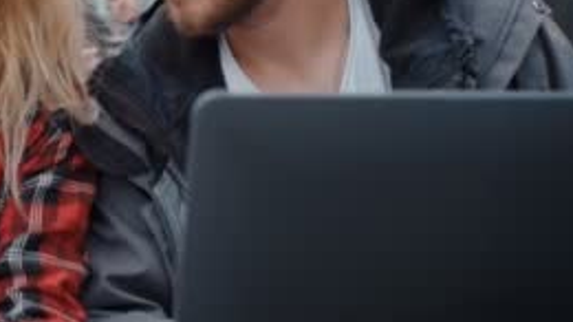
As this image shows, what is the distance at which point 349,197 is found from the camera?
2.32 feet

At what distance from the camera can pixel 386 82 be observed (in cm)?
175

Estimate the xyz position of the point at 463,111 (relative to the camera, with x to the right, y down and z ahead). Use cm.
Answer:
(10, -3, 71)

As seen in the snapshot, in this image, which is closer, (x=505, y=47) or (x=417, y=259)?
(x=417, y=259)

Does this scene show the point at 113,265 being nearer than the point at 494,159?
No

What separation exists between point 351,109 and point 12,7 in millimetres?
957

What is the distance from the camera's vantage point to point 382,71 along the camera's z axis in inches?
69.6

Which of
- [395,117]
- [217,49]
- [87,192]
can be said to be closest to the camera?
[395,117]

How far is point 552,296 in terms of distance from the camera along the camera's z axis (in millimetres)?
755

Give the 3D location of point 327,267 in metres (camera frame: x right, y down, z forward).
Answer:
(0.02, 0.06, 0.72)

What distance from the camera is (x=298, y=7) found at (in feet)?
5.95

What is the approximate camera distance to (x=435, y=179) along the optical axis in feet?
2.34

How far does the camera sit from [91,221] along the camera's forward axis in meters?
1.54

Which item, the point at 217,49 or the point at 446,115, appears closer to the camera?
the point at 446,115

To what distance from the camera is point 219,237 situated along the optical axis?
0.70 m

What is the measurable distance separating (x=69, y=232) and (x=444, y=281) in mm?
779

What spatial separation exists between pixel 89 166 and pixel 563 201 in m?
0.86

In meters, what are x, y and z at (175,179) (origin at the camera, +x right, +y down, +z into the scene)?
(-0.14, 0.02, 1.51)

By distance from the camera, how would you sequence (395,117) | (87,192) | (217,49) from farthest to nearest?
(217,49) → (87,192) → (395,117)

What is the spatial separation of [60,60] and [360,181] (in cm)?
92

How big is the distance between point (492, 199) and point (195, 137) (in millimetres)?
178

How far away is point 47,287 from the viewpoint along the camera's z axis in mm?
1367

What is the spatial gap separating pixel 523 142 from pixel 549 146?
0.02 meters
